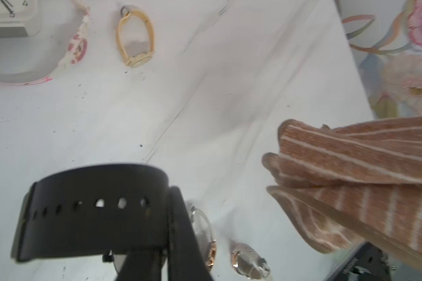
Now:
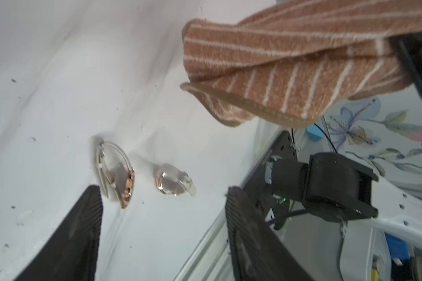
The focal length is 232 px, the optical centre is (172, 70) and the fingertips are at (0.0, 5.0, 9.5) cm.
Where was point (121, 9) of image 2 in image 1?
[217, 95]
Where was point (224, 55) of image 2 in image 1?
[331, 164]
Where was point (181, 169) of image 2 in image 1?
[260, 255]
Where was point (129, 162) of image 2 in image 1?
[211, 232]
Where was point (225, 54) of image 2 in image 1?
[333, 163]
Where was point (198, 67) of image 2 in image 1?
[295, 169]
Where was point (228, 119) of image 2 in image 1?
[318, 240]
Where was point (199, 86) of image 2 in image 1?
[295, 193]
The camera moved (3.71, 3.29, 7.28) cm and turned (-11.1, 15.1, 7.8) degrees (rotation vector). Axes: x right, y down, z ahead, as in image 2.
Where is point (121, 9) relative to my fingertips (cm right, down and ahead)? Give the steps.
Match in image 1: (217, 95)
Lens distortion: small, but non-square pixels can throw off triangulation
Depth ≈ 28.6 cm
Right of the camera ≈ -6.2 cm
Down from the camera ≈ -7.1 cm
Offset = (right, down, depth) - fingertips = (-6.2, -7.1, 28.6) - (0.0, 5.0, 9.5) = (-6.2, -12.1, 19.1) cm
Would the fingertips close on that exact spot? no
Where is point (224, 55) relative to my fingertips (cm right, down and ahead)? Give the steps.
Match in image 1: (331, 164)
Lens distortion: small, but non-square pixels can throw off triangulation
Depth ≈ 15.9 cm
Right of the camera = (x - centre x) * depth / focal length = (224 - 172) * 15.9 / 232 = 3.6 cm
Down from the camera = (y - centre y) * depth / focal length = (55 - 70) * 15.9 / 232 = -1.0 cm
Offset = (right, down, depth) - fingertips = (3.6, -1.0, 15.9) - (0.0, 5.0, 9.5) = (3.6, -6.0, 6.4) cm
Would the fingertips close on that exact spot? no
